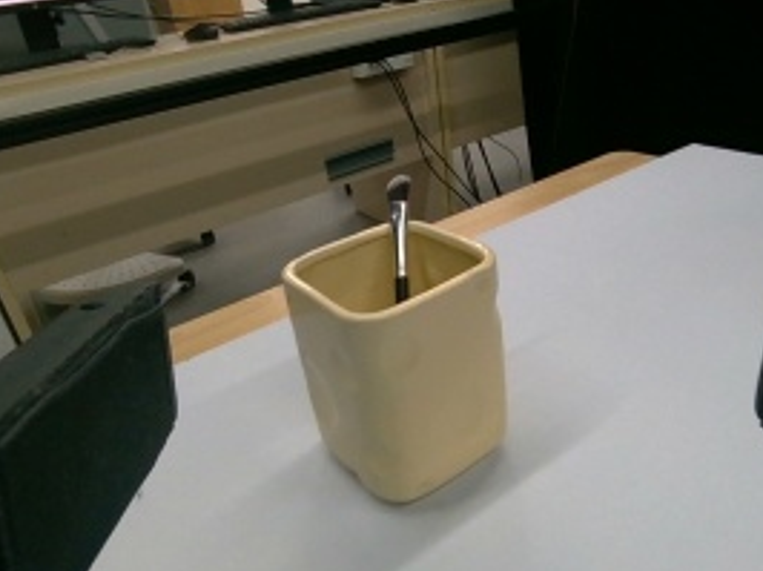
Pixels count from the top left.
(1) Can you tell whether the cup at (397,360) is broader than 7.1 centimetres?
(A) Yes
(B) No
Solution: A
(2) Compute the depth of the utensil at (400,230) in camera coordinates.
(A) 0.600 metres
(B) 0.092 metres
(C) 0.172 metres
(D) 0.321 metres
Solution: D
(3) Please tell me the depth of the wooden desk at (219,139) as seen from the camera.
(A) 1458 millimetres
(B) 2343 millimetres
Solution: A
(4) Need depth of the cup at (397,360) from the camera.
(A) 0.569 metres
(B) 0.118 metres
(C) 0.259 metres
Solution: C
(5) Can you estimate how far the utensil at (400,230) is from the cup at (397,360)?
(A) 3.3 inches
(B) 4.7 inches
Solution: A
